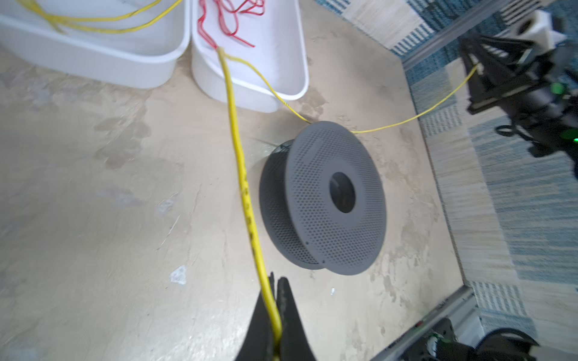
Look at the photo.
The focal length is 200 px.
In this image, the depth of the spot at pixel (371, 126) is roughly 503 millimetres.
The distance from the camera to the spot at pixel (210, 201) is 247 millimetres.
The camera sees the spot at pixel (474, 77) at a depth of 306 millimetres.
